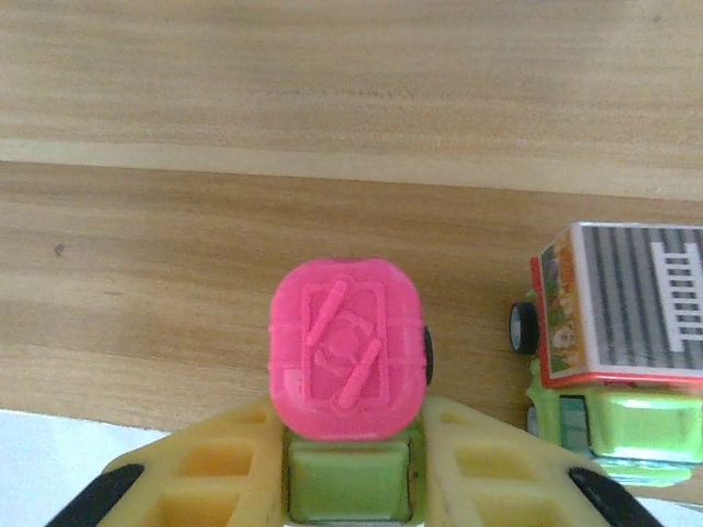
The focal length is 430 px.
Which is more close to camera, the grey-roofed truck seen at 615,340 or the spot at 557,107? grey-roofed truck seen at 615,340
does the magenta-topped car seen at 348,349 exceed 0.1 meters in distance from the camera No
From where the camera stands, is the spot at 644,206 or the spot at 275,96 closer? spot at 644,206
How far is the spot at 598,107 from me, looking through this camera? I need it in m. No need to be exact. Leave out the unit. 0.14
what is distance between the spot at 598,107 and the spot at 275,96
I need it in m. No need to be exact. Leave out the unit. 0.11
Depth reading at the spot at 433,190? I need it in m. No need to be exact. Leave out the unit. 0.13
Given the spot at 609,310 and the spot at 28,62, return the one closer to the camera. spot at 609,310
